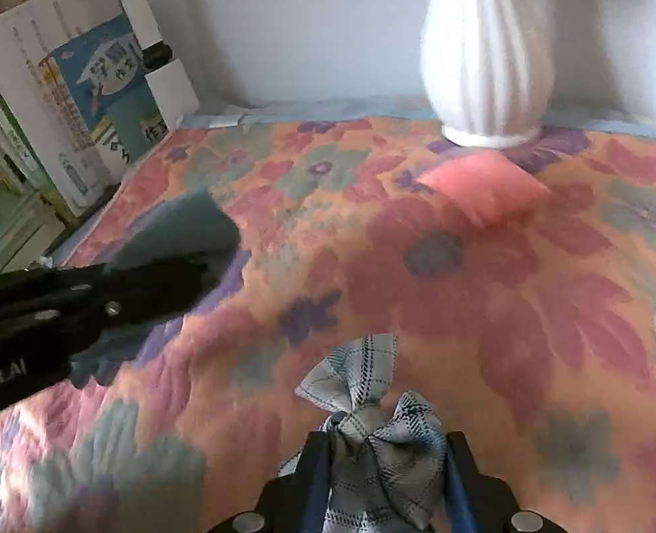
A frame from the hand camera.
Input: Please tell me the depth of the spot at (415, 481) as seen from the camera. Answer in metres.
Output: It's about 0.100 metres away.
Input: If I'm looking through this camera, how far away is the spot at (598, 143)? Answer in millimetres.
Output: Looks like 240 millimetres.
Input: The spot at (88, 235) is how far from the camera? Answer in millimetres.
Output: The spot at (88, 235) sits about 358 millimetres away.
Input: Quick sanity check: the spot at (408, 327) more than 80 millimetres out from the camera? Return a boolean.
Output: True
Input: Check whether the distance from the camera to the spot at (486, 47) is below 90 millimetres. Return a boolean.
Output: False
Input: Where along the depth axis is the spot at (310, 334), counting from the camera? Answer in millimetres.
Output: 185 millimetres from the camera.
